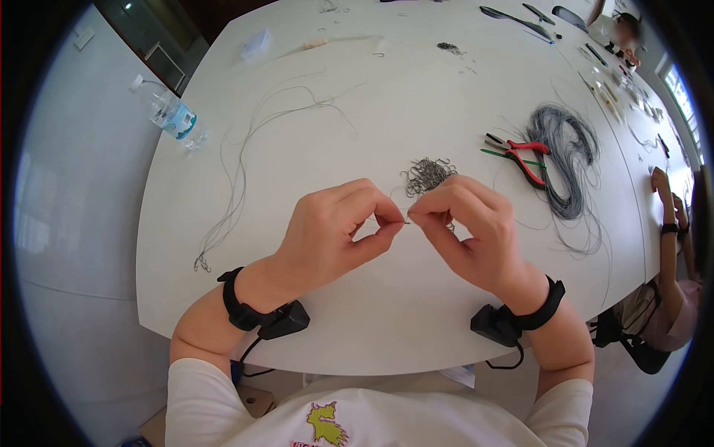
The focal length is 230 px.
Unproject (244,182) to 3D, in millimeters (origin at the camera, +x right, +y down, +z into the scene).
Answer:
(-185, -63, 319)

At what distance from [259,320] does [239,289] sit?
0.038 meters

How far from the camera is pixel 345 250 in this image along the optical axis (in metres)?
0.186

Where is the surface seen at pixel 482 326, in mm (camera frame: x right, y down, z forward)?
(132, 113, 206)

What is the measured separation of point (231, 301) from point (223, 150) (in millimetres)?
280

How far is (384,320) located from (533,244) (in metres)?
0.228

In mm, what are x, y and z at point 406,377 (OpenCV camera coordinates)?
(65, 227, 277)

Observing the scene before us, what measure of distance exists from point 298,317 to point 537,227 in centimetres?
33.5

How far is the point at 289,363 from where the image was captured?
10.53 inches

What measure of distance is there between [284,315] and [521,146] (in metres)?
0.391

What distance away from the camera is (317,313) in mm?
259

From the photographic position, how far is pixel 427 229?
0.175 meters

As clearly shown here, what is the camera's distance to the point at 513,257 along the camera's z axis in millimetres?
147

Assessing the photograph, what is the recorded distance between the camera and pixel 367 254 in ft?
0.636

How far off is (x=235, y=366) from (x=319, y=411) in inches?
40.15

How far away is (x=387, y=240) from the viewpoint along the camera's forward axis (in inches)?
7.85

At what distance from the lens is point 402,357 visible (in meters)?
0.271

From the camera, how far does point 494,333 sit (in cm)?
19.9
